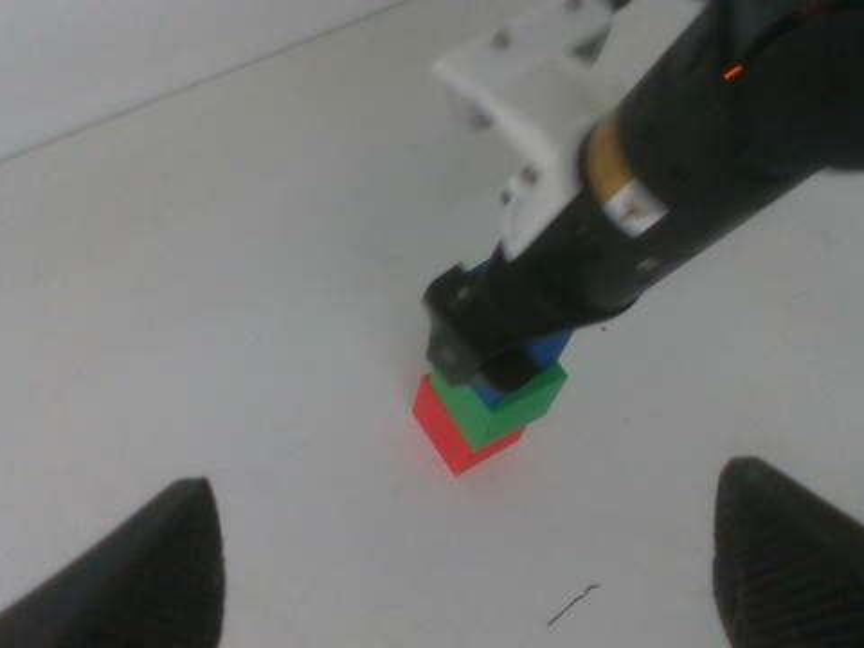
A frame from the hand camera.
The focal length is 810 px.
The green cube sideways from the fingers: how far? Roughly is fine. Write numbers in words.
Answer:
Right: seventeen millimetres
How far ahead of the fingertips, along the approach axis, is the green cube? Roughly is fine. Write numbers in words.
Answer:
Two hundred eighty-four millimetres
